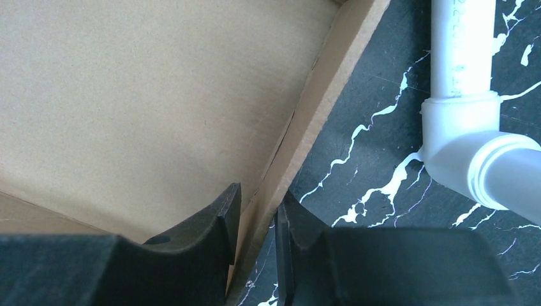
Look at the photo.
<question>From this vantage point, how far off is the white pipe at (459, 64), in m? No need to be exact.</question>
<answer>Maybe 0.13 metres.</answer>
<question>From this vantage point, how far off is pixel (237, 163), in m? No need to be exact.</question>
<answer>Maybe 0.17 metres.</answer>
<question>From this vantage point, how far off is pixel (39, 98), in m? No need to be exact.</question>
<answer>Maybe 0.16 metres.</answer>
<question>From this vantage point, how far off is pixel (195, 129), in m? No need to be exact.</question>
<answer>Maybe 0.16 metres.</answer>
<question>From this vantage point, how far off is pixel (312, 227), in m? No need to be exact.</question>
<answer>Maybe 0.08 metres.</answer>
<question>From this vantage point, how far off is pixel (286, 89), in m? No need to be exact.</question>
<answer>Maybe 0.16 metres.</answer>
